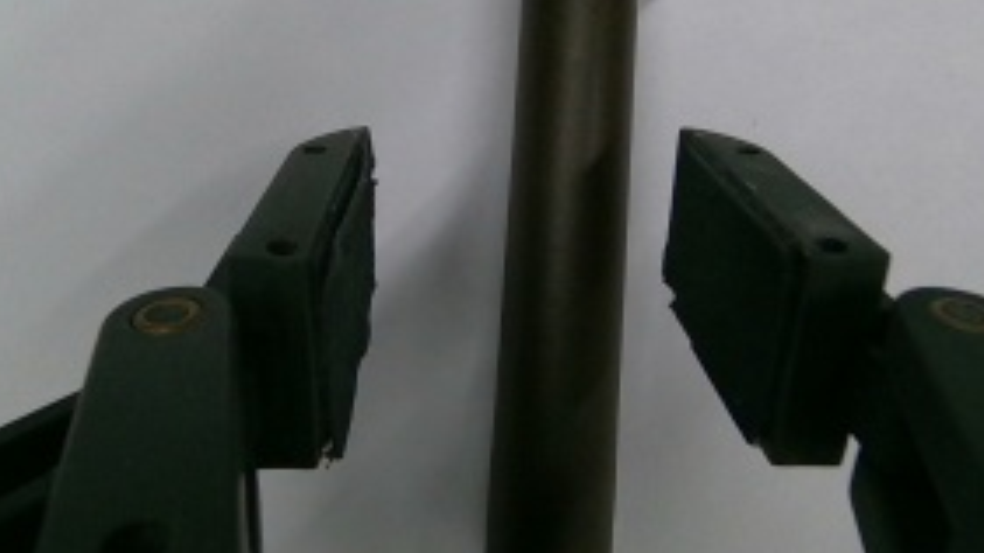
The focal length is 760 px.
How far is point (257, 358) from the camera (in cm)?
7.4
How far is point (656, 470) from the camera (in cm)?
13.0
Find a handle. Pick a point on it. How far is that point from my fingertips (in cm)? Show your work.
Where the fingertips would meet: pixel (541, 243), depth ≈ 11.4 cm
Handle: pixel (551, 502), depth ≈ 11.0 cm
Forward = object depth - fingertip depth = 11.0 - 11.4 = -0.4 cm
Right of the fingertips ≈ 0.1 cm
Down from the fingertips ≈ 3.7 cm
Distance = √(forward² + right² + down²) = √((-0.4)² + 0.1² + 3.7²) = 3.7 cm
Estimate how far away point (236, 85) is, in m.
0.129
